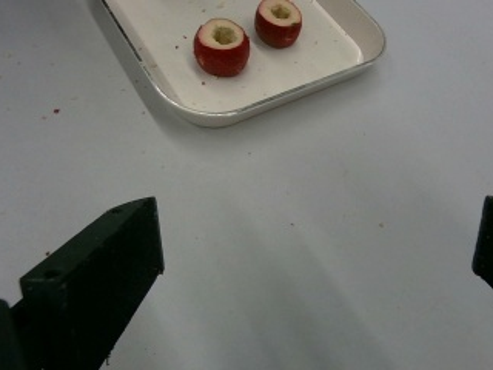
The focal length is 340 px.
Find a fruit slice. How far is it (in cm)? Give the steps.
Position in the image: (222, 42)
Edges: (194, 47), (248, 47)
Size in the image = 248 - 194 = 54 px
True size ≈ 2.8 cm
Depth = focal length · true size / size in the image = 340 · 2.8 / 54 = 17.6 cm
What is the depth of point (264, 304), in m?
0.140
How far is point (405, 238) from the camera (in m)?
0.170
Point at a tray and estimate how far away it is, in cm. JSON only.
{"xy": [339, 45], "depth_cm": 22.5}
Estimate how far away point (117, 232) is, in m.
0.071
